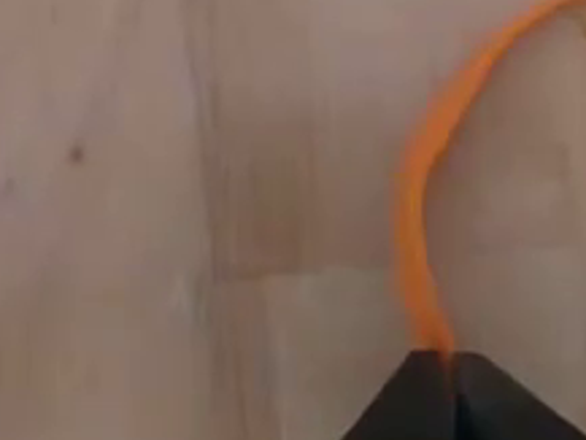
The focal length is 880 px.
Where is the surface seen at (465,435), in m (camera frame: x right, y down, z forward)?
(0.017, 0.021, 0.083)

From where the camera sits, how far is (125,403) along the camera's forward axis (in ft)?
0.371

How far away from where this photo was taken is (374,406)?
0.284ft

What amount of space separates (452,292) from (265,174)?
28mm

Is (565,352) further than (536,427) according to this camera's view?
Yes

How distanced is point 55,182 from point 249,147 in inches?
0.97

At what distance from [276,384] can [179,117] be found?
0.117 feet

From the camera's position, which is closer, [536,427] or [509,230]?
[536,427]

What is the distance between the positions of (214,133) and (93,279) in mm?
24

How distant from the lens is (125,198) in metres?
0.112

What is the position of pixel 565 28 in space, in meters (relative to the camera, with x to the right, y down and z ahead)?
(0.034, -0.024, 0.107)

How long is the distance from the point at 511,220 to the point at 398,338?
2.1 cm

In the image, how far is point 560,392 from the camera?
0.109m

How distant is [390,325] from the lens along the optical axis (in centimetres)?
11.0

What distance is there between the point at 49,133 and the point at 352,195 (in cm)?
3.8

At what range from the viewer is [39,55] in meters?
0.112

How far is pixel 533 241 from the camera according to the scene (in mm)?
109

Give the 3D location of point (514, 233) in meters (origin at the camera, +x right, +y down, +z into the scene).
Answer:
(0.028, 0.002, 0.109)

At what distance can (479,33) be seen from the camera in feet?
0.355

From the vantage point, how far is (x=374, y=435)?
3.12 inches
